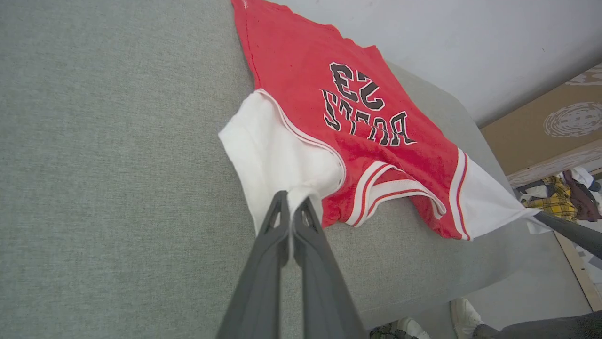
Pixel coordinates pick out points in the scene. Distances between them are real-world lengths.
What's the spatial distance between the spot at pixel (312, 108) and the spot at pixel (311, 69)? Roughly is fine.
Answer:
Approximately 8 centimeters.
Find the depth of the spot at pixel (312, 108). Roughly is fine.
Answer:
The depth is 27 centimeters.
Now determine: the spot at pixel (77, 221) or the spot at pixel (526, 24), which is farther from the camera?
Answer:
It would be the spot at pixel (526, 24).
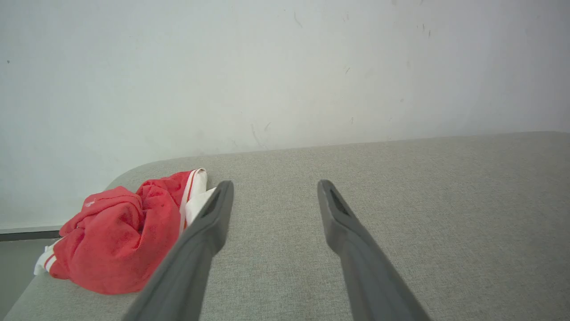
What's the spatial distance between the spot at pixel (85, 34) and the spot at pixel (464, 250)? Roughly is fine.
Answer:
Approximately 73 centimeters.
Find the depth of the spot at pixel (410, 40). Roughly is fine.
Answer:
The depth is 48 centimeters.
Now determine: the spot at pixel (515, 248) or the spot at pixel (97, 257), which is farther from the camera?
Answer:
It would be the spot at pixel (515, 248).
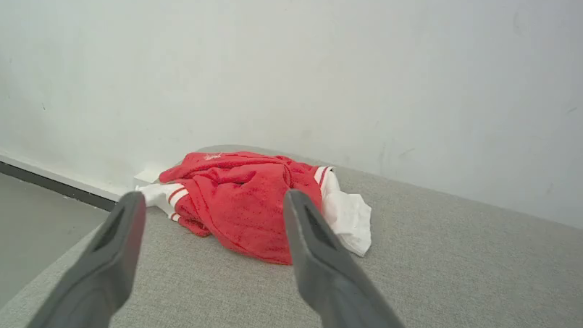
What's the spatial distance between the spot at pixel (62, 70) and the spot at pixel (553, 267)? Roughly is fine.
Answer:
Approximately 94 centimeters.
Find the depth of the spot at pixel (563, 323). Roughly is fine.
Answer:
The depth is 31 centimeters.
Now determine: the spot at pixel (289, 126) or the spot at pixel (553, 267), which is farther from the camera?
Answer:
It would be the spot at pixel (289, 126).
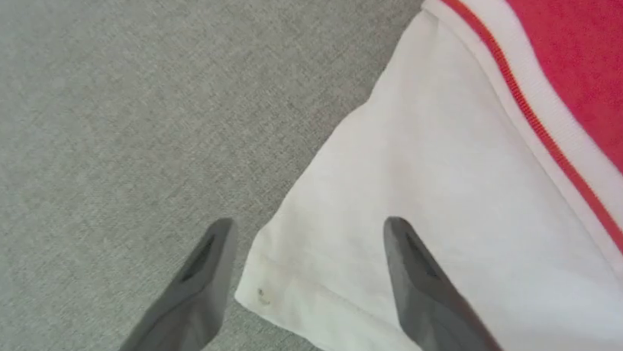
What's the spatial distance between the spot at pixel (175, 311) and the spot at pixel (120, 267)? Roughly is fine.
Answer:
Approximately 10 centimeters.
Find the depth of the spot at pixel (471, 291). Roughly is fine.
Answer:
The depth is 13 centimeters.
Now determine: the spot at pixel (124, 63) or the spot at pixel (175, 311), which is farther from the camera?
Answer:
It would be the spot at pixel (124, 63).
